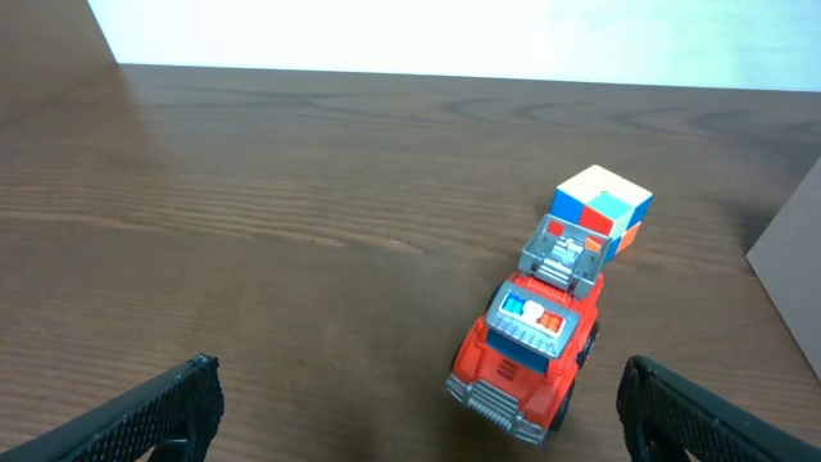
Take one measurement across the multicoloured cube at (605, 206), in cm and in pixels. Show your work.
True size ≈ 6.2 cm
Endpoints: (573, 178), (635, 233)
Size in pixels = √((635 − 573)² + (233 − 178)²) = 83 px
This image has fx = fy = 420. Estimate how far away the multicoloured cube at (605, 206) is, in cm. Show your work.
Distance from the camera = focal length × true size / size in pixels = 420 × 6.2 / 83 = 31.4 cm
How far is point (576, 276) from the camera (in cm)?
20.5
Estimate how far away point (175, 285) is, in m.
0.307
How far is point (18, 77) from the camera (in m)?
0.507
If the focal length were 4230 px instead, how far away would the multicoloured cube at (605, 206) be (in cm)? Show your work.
Distance from the camera = focal length × true size / size in pixels = 4230 × 6.2 / 83 = 316.0 cm
